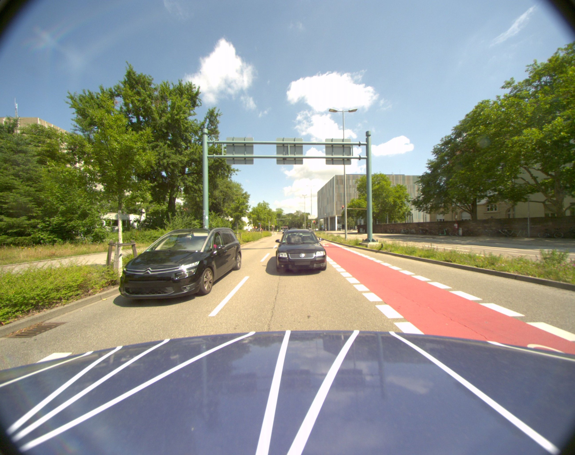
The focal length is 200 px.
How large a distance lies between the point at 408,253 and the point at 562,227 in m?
24.3

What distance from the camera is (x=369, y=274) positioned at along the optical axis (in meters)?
6.81

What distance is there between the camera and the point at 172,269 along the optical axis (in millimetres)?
4217

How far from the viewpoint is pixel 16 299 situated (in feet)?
11.7

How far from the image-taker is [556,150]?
15.5 metres

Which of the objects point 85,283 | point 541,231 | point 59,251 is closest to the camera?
point 85,283

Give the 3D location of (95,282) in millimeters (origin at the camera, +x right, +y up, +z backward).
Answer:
(-4813, -1324, -5046)

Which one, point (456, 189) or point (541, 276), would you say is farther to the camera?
point (456, 189)

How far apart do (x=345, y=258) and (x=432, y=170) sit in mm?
29190

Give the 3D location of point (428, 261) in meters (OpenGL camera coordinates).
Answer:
(5.57, -1.27, -8.01)

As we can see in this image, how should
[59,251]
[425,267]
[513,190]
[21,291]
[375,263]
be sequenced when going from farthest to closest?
[513,190] → [59,251] → [375,263] → [425,267] → [21,291]

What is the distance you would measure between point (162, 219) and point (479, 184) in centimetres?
3495

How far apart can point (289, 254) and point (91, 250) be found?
1270cm

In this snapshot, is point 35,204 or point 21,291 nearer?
point 21,291

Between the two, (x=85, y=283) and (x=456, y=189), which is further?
(x=456, y=189)

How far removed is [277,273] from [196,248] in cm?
303

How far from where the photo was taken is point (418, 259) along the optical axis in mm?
8464

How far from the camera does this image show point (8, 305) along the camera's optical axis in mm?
3446

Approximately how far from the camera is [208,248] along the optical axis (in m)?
6.30

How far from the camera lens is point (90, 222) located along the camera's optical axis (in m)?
13.3

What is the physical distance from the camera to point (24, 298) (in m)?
3.64

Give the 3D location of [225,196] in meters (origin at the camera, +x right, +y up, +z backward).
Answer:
(-11.06, 5.82, -35.15)

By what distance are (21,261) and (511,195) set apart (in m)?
40.2
